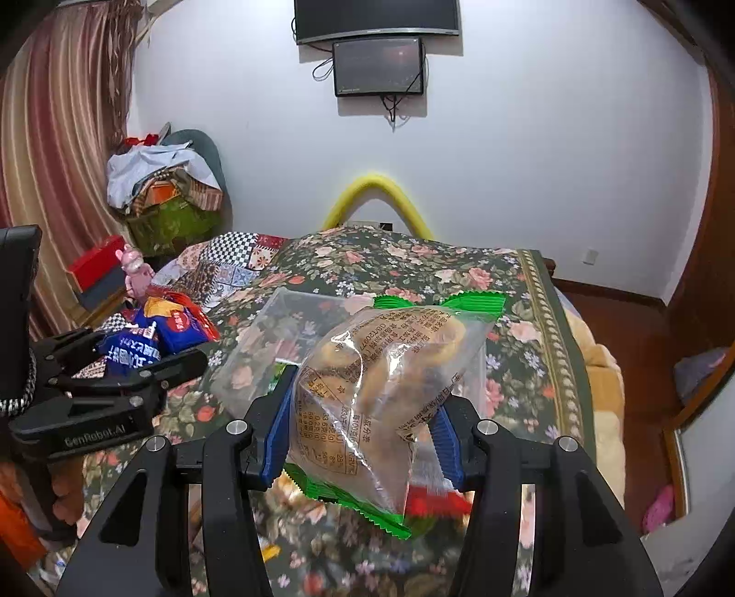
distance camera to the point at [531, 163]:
40.7 inches
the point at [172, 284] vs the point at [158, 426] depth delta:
22.1 inches
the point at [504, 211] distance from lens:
48.2 inches
